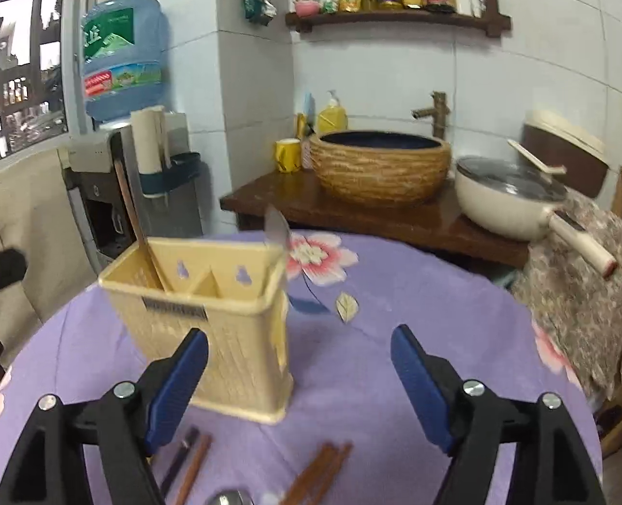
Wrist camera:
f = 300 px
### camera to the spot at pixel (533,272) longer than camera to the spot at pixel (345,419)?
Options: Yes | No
Yes

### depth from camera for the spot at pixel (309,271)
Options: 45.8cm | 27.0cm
45.8cm

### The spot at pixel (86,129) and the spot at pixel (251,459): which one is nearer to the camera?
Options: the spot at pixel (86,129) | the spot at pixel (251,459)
the spot at pixel (251,459)

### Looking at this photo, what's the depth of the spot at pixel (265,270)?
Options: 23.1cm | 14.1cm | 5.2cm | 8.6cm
23.1cm

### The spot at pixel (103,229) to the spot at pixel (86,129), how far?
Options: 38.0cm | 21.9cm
38.0cm

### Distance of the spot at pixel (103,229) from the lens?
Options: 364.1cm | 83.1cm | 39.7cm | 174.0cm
83.1cm

